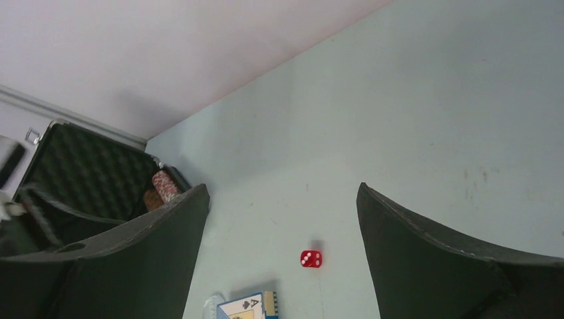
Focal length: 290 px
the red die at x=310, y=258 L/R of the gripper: right
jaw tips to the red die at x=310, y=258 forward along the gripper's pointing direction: 1.2 inches
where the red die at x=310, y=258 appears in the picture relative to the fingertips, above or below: below
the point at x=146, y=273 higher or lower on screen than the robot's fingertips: lower
